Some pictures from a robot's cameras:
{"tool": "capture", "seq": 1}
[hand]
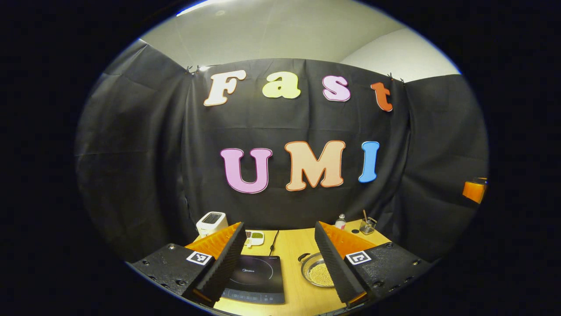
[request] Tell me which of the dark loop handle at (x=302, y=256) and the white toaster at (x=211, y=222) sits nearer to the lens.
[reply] the dark loop handle
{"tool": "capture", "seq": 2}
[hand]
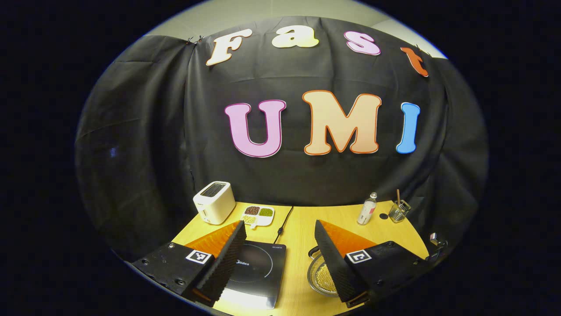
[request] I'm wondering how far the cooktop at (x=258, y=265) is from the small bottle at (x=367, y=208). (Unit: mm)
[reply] approximately 474 mm
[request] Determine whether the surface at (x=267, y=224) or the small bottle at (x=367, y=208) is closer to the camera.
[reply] the small bottle at (x=367, y=208)
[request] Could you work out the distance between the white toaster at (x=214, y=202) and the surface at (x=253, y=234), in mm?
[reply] approximately 226 mm
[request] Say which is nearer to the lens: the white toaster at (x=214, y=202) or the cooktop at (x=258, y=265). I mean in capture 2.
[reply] the cooktop
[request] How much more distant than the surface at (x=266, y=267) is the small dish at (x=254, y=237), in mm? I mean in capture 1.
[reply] approximately 270 mm
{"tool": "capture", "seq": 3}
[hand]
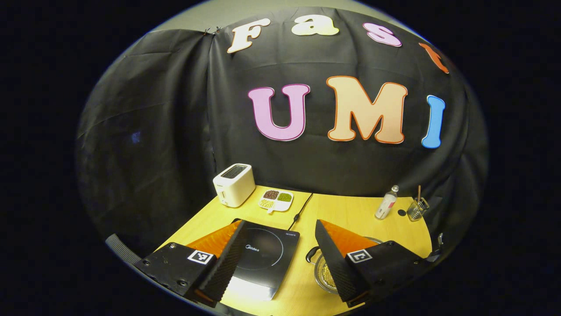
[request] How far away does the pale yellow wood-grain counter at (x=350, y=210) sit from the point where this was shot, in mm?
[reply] approximately 538 mm
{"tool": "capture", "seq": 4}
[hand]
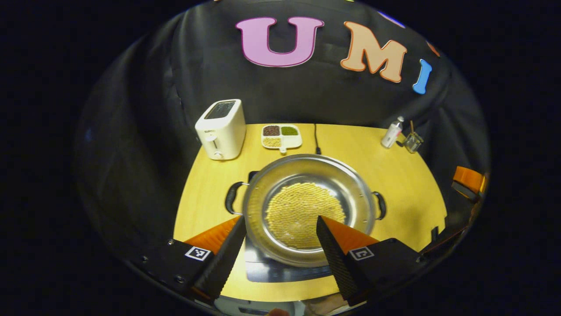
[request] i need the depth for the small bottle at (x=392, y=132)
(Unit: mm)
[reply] approximately 456 mm
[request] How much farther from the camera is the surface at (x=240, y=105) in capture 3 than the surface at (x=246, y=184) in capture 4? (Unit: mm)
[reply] 253 mm
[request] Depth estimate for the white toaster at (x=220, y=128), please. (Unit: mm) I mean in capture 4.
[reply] approximately 364 mm
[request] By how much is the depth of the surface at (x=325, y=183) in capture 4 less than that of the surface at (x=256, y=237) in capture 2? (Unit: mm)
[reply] 142 mm
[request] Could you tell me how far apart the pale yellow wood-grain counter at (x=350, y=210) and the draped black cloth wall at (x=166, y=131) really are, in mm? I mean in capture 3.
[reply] approximately 984 mm
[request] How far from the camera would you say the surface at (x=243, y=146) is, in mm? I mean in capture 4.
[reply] approximately 516 mm
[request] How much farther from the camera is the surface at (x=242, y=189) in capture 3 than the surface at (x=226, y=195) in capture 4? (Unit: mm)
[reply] 264 mm
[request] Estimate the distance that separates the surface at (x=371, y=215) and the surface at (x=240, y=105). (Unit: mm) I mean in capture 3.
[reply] approximately 866 mm
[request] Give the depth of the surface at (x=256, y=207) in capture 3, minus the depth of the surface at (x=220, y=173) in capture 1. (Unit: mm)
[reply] -165 mm
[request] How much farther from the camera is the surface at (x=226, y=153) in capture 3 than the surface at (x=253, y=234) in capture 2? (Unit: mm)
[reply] 287 mm
